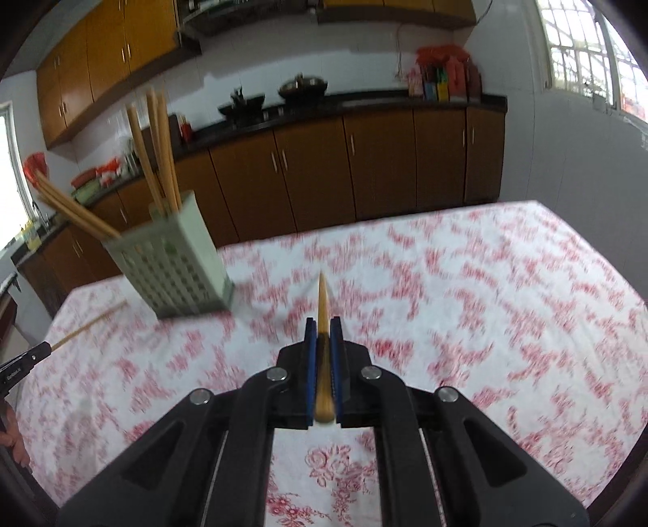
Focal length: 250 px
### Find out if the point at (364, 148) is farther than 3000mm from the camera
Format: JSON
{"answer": false}

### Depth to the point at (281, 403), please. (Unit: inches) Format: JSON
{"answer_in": 2.7}

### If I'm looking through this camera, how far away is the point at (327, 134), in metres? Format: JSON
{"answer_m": 1.199}

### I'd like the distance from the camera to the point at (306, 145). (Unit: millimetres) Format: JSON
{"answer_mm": 1222}

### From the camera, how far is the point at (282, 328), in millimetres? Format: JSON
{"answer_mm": 262}

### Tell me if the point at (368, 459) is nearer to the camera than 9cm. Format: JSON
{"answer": false}

